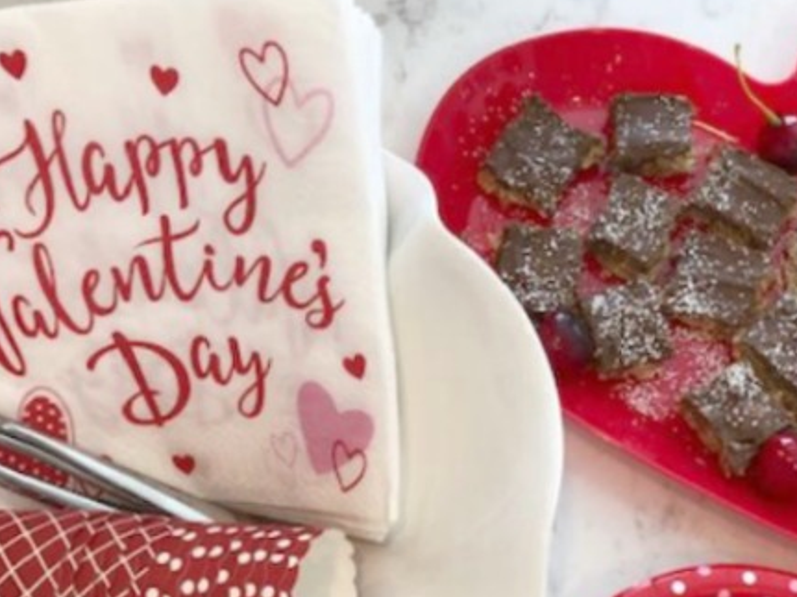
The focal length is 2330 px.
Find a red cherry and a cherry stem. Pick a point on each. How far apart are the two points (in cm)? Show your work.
Red cherry: pixel (784, 468), depth ≈ 85.3 cm
Cherry stem: pixel (751, 93), depth ≈ 90.2 cm
Gap across the image ≈ 14.7 cm
Depth gap = 90.2 − 85.3 = 4.9 cm
Total distance = √(gap across the image² + depth gap²) = √(14.7² + 4.9²) = 15.5 cm
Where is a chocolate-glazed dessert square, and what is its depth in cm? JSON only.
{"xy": [537, 158], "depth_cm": 88.2}
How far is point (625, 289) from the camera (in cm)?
88.2
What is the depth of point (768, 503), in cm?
86.1
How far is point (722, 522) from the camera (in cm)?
87.6
